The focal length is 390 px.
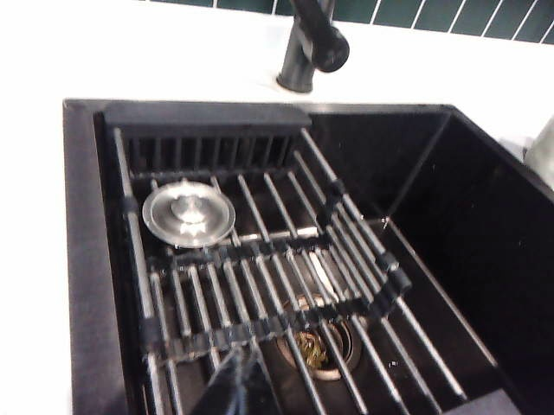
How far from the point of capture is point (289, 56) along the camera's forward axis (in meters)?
0.47

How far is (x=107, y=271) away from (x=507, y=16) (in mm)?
724

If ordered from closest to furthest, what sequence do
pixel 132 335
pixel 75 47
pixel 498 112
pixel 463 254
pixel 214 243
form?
1. pixel 132 335
2. pixel 214 243
3. pixel 75 47
4. pixel 463 254
5. pixel 498 112

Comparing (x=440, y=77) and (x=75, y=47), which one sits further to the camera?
(x=440, y=77)

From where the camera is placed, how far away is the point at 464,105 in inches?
23.06

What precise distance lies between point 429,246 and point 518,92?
324 mm

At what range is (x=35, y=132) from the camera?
32.5cm

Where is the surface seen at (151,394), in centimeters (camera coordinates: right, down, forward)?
(-7.5, 10.6, 22.4)

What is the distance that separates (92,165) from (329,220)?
0.22 m

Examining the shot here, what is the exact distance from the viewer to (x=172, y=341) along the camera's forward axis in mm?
294

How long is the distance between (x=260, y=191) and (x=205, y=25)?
0.21 m

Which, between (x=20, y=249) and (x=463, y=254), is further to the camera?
(x=463, y=254)

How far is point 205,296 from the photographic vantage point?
1.110 feet

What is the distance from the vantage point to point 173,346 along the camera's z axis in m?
0.29

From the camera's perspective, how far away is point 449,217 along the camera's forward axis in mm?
557

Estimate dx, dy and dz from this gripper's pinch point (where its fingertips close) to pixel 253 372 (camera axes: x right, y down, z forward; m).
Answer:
(0.002, -0.001, -0.007)

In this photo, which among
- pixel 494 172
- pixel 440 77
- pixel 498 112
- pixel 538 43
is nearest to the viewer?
pixel 494 172

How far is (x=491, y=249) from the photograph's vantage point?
1.659 ft

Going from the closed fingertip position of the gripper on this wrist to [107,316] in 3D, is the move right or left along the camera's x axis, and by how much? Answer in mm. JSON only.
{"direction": "left", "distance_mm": 91}

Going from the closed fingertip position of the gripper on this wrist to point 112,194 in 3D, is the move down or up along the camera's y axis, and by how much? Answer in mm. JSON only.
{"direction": "up", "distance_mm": 50}

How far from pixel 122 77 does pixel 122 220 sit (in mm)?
198

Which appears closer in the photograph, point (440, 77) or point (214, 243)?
point (214, 243)

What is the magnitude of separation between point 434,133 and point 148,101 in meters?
0.39

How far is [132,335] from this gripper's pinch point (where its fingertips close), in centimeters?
17.5

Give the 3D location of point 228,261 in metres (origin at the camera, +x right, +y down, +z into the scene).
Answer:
(-0.051, 0.049, 0.360)

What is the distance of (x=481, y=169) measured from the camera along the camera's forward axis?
50.8 centimetres

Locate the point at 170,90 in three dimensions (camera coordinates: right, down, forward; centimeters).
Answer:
(-12.2, -12.8, 42.5)
